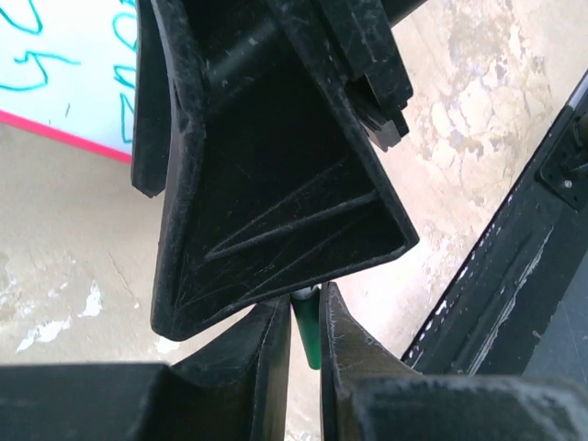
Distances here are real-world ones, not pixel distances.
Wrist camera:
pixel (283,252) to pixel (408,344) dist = 32 centimetres
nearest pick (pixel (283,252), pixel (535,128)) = pixel (283,252)
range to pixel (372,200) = 10 centimetres
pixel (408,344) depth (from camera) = 38 centimetres
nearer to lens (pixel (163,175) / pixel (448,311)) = pixel (163,175)
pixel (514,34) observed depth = 50 centimetres
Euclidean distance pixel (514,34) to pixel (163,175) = 53 centimetres
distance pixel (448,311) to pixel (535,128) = 27 centimetres
